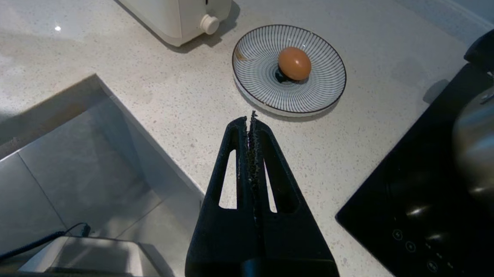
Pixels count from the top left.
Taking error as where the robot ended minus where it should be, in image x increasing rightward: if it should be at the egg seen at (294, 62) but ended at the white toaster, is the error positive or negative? Negative
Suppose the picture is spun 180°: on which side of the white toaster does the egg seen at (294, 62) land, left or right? Left
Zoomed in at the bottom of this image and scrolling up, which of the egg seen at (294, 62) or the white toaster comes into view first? The egg
